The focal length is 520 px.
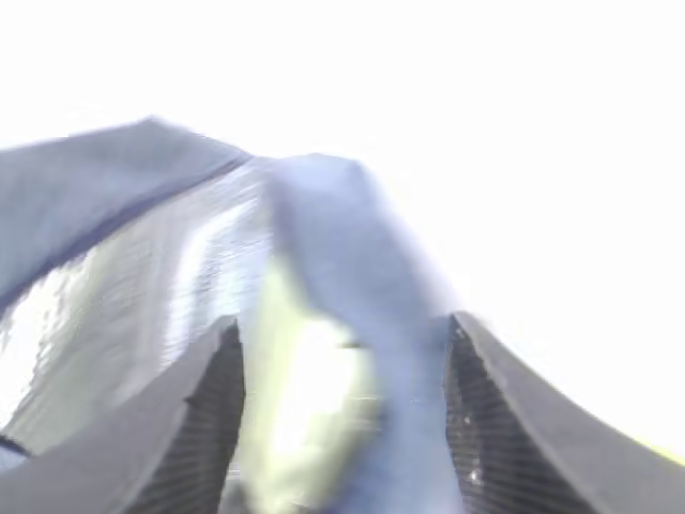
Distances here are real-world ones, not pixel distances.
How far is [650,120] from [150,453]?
0.177 meters

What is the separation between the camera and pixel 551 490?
64 millimetres

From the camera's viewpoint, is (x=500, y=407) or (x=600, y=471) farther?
(x=500, y=407)

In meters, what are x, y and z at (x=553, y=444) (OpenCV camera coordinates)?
(0.028, 0.028, 0.070)

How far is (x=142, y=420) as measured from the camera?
0.078 metres

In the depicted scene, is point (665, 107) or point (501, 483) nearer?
point (501, 483)

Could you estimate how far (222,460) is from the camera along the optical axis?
4.06 inches

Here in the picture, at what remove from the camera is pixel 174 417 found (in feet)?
0.260

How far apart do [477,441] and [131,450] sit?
0.197ft

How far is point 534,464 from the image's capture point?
7.0cm

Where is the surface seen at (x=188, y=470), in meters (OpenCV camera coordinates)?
(-0.025, 0.037, 0.084)

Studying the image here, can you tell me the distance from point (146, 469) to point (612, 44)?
0.661ft

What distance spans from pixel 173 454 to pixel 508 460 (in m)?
0.050

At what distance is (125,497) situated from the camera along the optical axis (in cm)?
6.0

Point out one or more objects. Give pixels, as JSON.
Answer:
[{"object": "blurred pale green lunch box", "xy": [309, 396]}]

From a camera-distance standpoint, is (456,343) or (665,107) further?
(665,107)

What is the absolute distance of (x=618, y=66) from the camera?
18.8 centimetres

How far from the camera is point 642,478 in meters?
0.061
